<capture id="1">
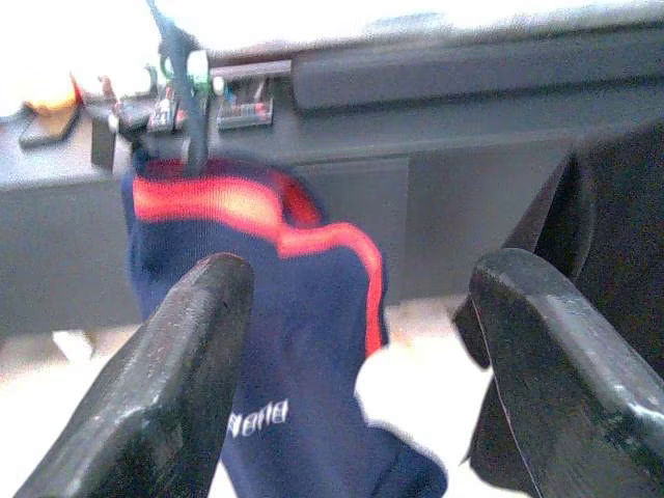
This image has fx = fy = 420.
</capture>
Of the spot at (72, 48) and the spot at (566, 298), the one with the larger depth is the spot at (72, 48).
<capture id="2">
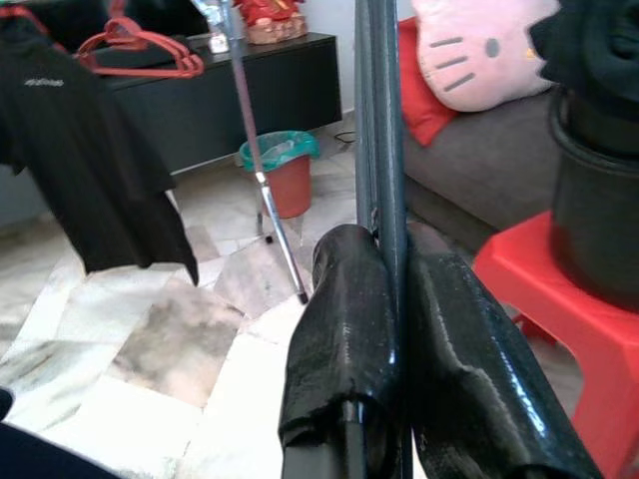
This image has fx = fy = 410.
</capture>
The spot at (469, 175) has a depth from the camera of 1.016m.
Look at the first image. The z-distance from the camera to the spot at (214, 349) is 0.068m.
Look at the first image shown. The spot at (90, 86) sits 0.834m from the camera.
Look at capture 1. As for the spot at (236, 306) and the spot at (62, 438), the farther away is the spot at (236, 306).
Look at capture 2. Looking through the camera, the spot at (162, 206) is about 0.972m away.
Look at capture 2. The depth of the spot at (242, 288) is 1.235m.
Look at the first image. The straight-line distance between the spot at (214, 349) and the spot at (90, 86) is 0.956m.
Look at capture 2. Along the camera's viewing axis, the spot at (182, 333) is 1.117m out.
